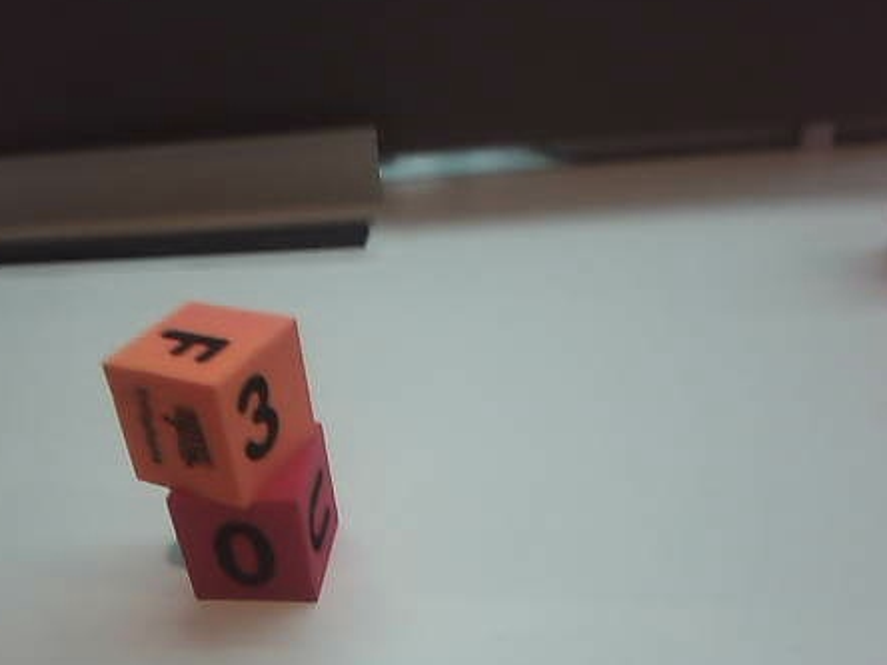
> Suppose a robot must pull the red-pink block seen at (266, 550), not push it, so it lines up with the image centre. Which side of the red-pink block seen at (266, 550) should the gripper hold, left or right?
right
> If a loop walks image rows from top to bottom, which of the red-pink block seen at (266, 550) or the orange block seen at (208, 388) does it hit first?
the orange block
